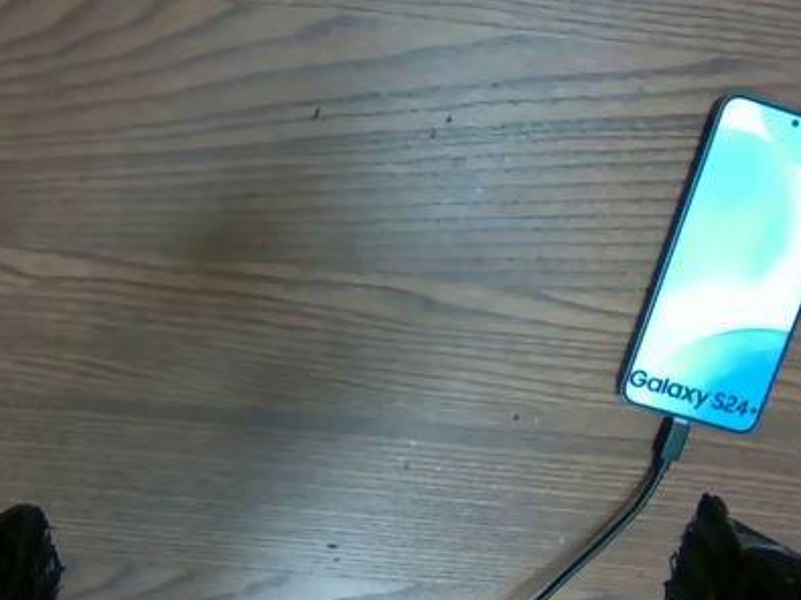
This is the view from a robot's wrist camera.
Input: How far does the phone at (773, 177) sit to either side of the jaws?
Output: 0.191 m to the right
Input: Could you estimate how far the phone is from the camera?
Output: 0.315 m
